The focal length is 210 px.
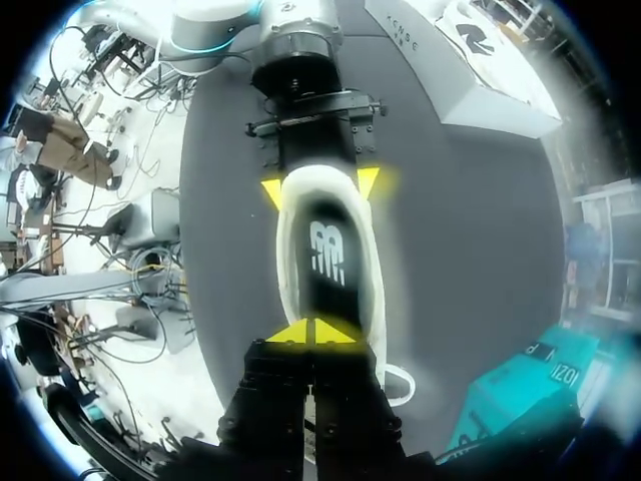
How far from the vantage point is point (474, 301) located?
0.704 feet

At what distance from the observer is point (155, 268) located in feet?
2.693

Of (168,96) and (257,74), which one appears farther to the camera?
(168,96)

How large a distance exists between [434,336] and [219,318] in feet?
0.899

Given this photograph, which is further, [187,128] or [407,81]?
[187,128]

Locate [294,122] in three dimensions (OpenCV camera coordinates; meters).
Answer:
(-0.019, -0.123, 0.192)

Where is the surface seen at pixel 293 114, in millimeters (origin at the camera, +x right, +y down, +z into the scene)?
(-20, -126, 181)

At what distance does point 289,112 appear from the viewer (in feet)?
0.593

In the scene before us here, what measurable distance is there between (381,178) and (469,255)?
15.1cm

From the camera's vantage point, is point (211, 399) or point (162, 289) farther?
point (211, 399)

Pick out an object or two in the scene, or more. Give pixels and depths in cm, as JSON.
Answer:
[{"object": "dark insole", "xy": [330, 263], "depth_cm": 19.1}]

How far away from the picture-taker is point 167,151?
1073mm

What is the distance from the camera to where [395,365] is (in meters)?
0.221

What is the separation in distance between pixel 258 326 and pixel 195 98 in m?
0.367

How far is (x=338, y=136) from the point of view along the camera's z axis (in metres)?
0.197

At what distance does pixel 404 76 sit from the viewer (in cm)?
22.6

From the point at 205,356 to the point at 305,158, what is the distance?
286 mm

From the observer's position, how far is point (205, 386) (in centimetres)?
102.2
